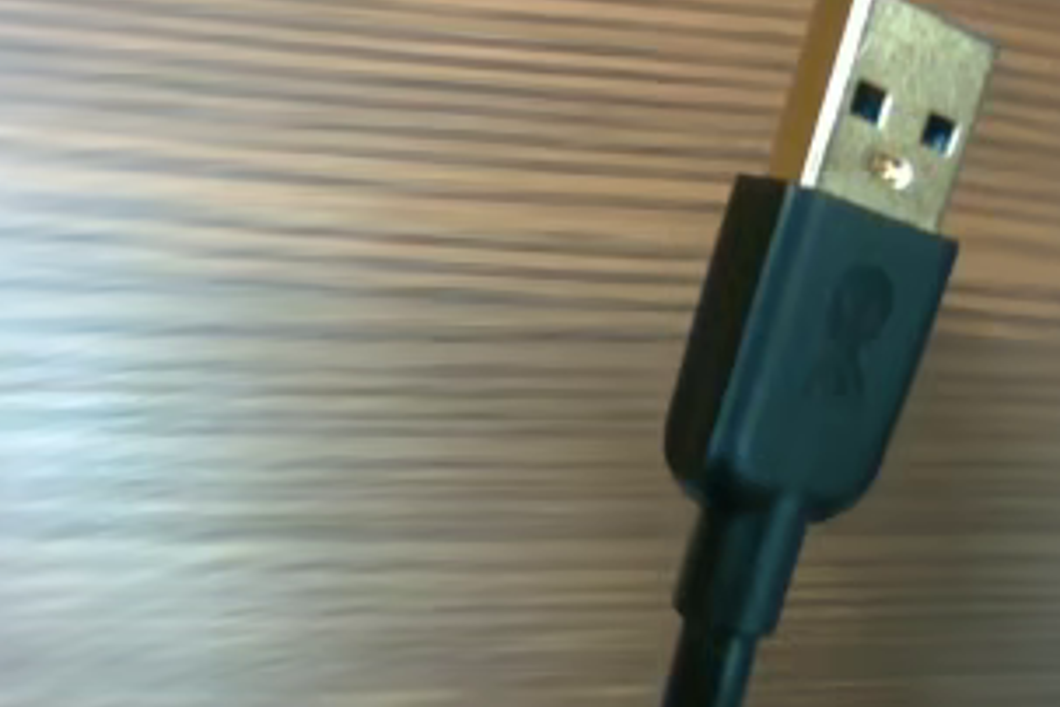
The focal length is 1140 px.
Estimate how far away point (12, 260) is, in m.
0.123
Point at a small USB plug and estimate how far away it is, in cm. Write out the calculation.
Pixel: (893, 68)
Edges: (851, 202), (913, 5)
Apparent size = √((913 - 851)² + (202 - 5)²) = 207 px
Real size ≈ 1.3 cm
Distance = focal length · real size / apparent size = 1140 · 1.3 / 207 = 7.2 cm
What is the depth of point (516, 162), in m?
0.130
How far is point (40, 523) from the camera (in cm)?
12.3
